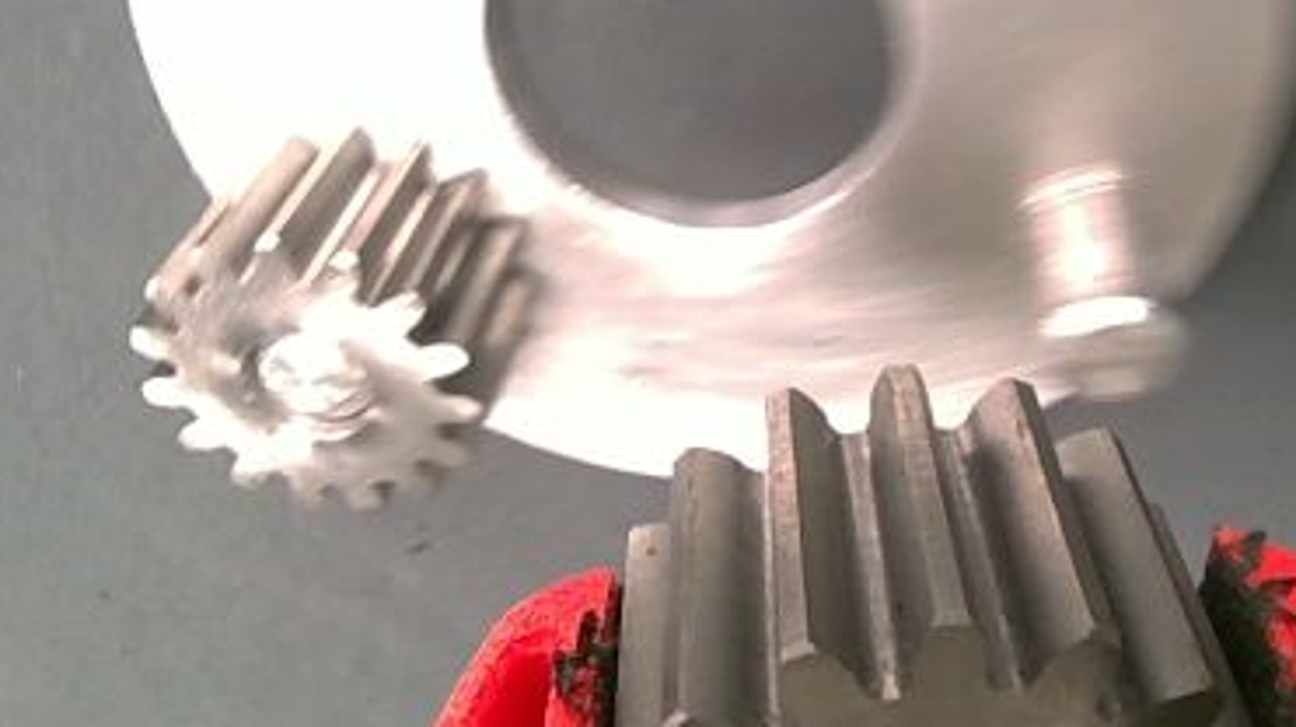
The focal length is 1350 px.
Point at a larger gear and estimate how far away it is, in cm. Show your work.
Location: (930, 707)
Edge pixels: (619, 726), (1233, 691)
Span in the image = √((1233 − 619)² + (726 − 691)²) = 615 px
True span ≈ 3.7 cm
Depth = focal length × true span / span in the image = 1350 × 3.7 / 615 = 8.1 cm
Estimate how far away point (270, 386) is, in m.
0.16
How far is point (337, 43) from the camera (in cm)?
16.3
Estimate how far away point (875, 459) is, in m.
0.09
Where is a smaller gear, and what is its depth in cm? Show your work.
Location: (333, 319)
Edge pixels: (172, 252), (493, 383)
Span in the image = √((493 − 172)² + (383 − 252)²) = 347 px
True span ≈ 4.0 cm
Depth = focal length × true span / span in the image = 1350 × 4.0 / 347 = 15.6 cm
